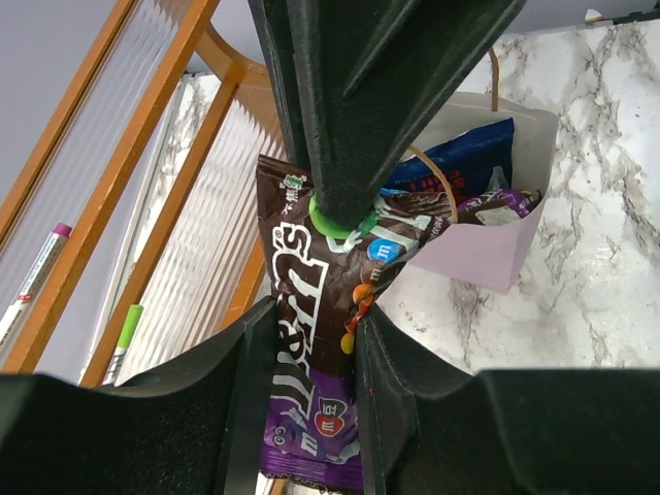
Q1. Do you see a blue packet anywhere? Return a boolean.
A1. True

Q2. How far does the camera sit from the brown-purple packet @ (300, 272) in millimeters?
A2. 121 mm.

